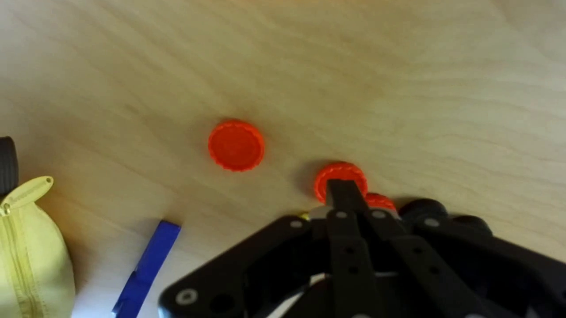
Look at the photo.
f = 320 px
(1) Length of the straight line joining the single red disc at (237, 146) and the zipped yellow pouch at (43, 260) in centimetres? Reply in plain English.
Solution: Around 16.8 centimeters.
(2) Judging by depth only, is the zipped yellow pouch at (43, 260) nearer to the viewer than the single red disc at (237, 146)?
Solution: no
(3) Looking at this photo, what's the depth of the spot at pixel (362, 109) in centimetres? Reply in plain English.
Solution: The spot at pixel (362, 109) sits about 17.1 centimeters away.
(4) What's farther from the viewpoint: the spot at pixel (12, 39) or the spot at pixel (66, 196)? Reply in plain English.
Solution: Probably the spot at pixel (66, 196).
(5) Which one is more in the foreground, the spot at pixel (453, 284) or the spot at pixel (145, 82)? Reply in plain English.
Solution: The spot at pixel (453, 284), it seems.
(6) Checking: how far is the spot at pixel (395, 83) from my camera right now in centimetres? Reply in plain English.
Solution: About 16.2 centimeters.
(7) what is distance between the spot at pixel (453, 284) and the spot at pixel (145, 82)
Use centimetres. Reply in plain English.
Solution: Roughly 16.3 centimeters in a straight line.
